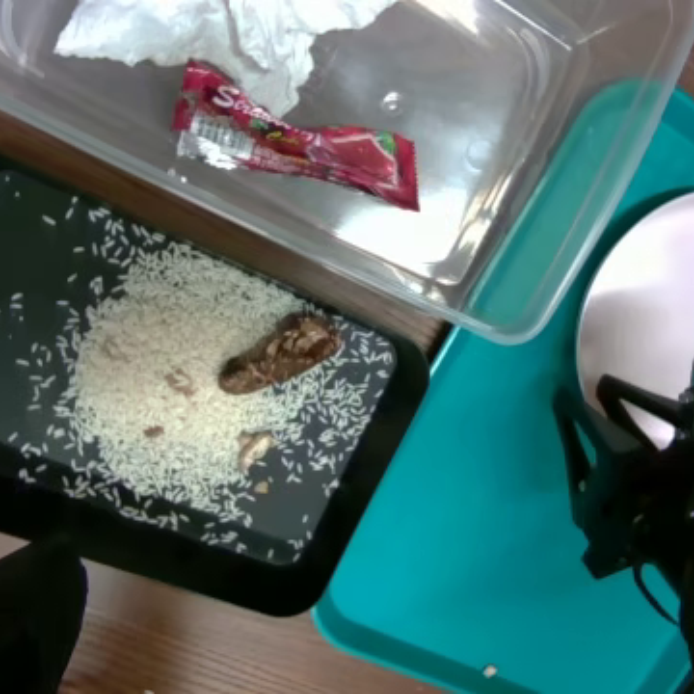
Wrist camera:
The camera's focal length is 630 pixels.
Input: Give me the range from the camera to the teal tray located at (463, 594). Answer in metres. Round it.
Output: 0.44
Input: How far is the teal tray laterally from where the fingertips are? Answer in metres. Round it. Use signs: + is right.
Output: 0.06
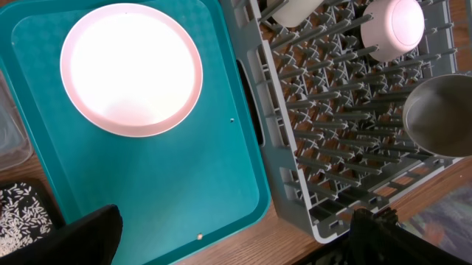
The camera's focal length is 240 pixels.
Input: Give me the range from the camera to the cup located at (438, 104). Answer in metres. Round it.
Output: 0.37
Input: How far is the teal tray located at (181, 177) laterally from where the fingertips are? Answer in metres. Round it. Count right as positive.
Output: -0.09
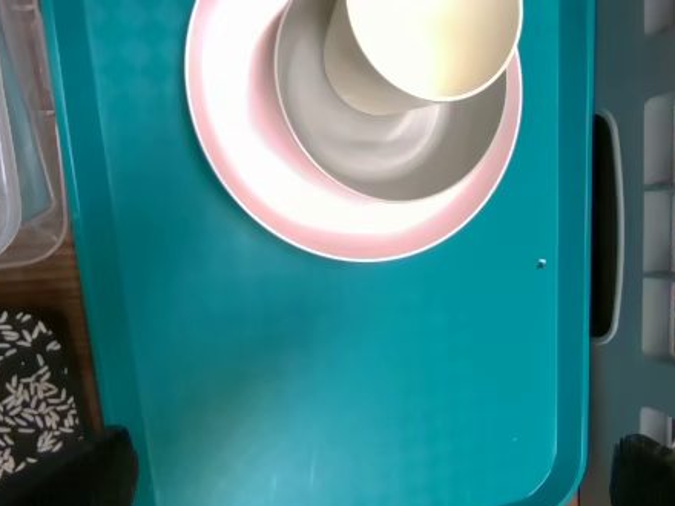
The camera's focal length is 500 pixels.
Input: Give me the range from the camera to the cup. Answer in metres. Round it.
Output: 0.19
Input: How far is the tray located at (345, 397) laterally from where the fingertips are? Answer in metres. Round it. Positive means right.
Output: -0.02
